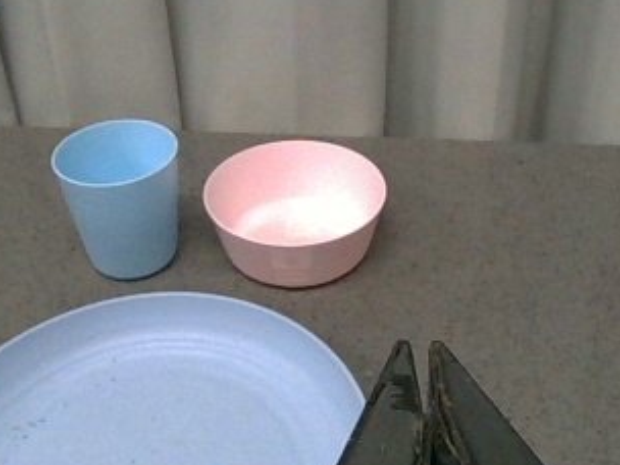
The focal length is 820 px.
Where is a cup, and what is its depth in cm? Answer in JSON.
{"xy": [129, 239], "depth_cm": 50.4}
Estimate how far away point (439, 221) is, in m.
0.580
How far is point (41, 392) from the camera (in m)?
0.435
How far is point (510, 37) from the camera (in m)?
0.630
